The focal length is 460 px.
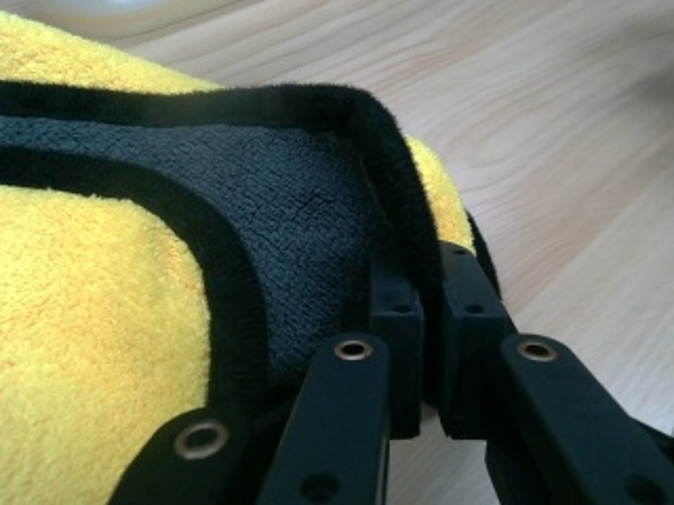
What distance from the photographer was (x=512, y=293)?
0.13 metres

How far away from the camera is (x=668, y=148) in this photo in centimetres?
16.5

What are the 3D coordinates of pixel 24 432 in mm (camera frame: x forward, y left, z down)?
(78, 51, 29)

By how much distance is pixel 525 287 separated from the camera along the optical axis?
0.13 meters

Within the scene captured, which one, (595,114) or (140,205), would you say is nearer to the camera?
(140,205)

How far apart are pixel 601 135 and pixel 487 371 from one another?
139 mm

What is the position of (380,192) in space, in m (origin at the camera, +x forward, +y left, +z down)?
(0.098, -0.009, -0.013)

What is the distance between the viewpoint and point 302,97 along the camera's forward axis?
10.2 cm

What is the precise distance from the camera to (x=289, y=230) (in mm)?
98

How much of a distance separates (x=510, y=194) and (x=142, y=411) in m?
0.12

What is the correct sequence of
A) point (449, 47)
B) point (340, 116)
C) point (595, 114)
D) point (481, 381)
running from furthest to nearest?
point (449, 47)
point (595, 114)
point (340, 116)
point (481, 381)

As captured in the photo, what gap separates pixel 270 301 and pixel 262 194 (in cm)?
2.4

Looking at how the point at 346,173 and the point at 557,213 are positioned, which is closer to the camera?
the point at 346,173

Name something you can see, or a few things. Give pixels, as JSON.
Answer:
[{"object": "cloth", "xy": [85, 337]}]

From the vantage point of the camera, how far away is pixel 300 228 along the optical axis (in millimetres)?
98

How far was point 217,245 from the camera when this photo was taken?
0.10 m

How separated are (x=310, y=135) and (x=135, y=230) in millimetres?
46

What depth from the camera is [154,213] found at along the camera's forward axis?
0.341ft
